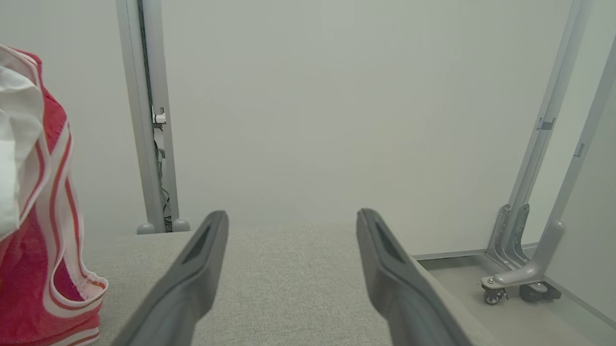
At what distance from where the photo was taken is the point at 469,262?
3.315 ft

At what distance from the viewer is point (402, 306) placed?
7.2 centimetres

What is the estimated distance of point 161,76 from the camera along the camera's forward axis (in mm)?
624

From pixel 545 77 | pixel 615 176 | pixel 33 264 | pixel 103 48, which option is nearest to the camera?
pixel 33 264

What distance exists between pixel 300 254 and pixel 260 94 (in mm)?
398

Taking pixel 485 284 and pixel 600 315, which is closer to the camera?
pixel 600 315

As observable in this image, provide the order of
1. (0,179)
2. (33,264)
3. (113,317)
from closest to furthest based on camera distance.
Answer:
(0,179) → (33,264) → (113,317)

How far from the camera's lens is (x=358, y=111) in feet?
2.474

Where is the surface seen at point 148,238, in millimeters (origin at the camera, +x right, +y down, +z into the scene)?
(-220, 90, 423)

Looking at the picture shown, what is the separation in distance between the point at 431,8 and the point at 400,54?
0.110m

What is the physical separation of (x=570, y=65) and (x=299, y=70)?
0.665 metres

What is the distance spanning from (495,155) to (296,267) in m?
0.736

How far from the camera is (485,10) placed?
744 millimetres

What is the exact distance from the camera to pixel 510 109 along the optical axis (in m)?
0.850

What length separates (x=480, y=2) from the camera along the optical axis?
2.413 feet

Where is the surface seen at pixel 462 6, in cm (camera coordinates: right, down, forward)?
(33.4, -36.3, 72.9)

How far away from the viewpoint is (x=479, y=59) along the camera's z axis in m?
0.782

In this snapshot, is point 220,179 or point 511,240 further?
point 511,240

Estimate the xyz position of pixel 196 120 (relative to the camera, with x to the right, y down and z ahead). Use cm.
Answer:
(-23.6, -11.0, 66.8)

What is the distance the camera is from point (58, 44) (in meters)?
0.552

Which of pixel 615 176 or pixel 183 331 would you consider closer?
pixel 183 331

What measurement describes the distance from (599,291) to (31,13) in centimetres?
123.5

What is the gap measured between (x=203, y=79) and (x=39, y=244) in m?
0.507
